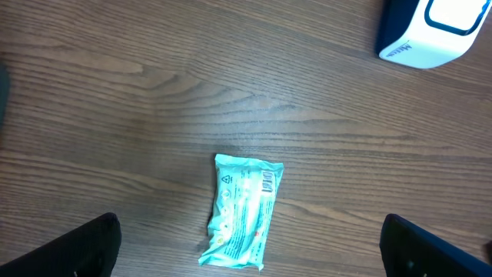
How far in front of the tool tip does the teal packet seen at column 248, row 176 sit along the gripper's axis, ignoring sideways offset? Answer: 0.168m
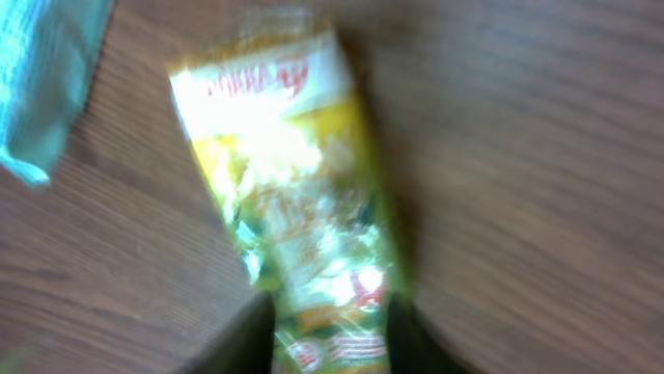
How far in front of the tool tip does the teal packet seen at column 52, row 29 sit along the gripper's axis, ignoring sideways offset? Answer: 0.074m
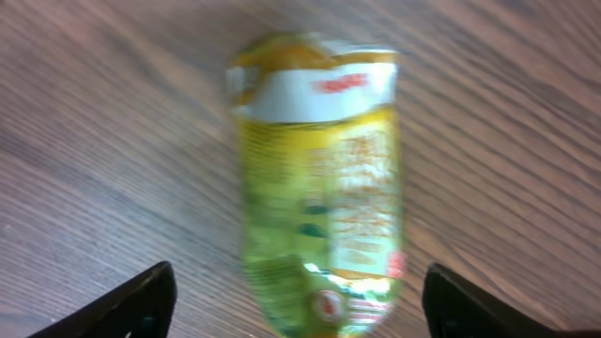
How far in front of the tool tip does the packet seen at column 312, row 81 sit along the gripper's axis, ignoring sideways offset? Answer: 0.055m
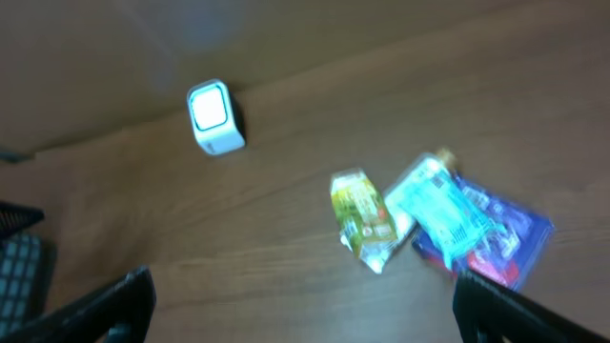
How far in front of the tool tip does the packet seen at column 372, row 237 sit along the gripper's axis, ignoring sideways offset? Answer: 0.278m
